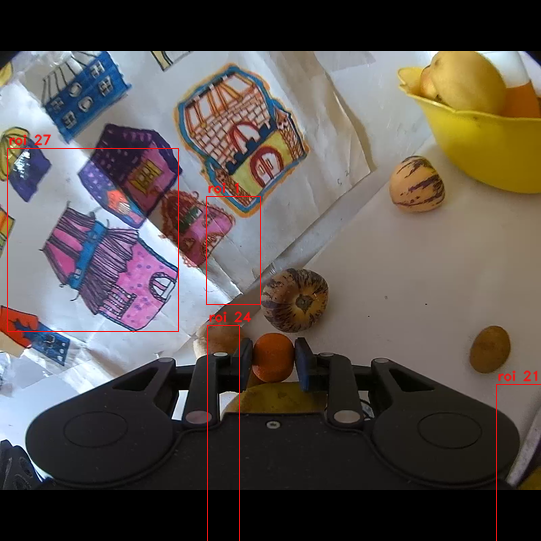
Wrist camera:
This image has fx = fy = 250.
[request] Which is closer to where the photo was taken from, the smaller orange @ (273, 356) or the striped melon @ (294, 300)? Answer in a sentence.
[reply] Of the smaller orange @ (273, 356) and the striped melon @ (294, 300), the shallower in depth is the smaller orange.
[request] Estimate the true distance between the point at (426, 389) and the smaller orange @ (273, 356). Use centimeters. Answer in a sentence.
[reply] A straight line from the point at (426, 389) to the smaller orange @ (273, 356) would be 7.9cm long.
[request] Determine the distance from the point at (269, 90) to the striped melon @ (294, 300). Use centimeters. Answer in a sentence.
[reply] The distance from the point at (269, 90) to the striped melon @ (294, 300) is 15.6cm.
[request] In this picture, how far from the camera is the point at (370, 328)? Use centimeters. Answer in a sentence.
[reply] The distance between the lens and the point at (370, 328) is 17.1cm.
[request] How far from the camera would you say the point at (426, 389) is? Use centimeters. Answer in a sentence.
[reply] The picture puts the point at (426, 389) at a depth of 6.8cm.
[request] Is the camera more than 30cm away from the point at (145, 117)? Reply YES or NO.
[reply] NO
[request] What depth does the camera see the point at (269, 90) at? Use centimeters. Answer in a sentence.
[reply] The camera sees the point at (269, 90) at a depth of 14.3cm.
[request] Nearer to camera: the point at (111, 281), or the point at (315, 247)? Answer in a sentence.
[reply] Of the two, the point at (111, 281) and the point at (315, 247), the one nearest the camera is the point at (111, 281).
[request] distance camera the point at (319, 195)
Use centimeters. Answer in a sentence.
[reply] The camera is separated from the point at (319, 195) by 20.9cm.
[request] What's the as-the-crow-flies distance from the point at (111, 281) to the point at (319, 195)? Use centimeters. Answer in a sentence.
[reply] The direct distance between the point at (111, 281) and the point at (319, 195) works out to 18.3cm.
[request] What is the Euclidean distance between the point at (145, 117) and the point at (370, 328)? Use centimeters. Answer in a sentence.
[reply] Measured point to point, the point at (145, 117) and the point at (370, 328) are 21.0cm apart.
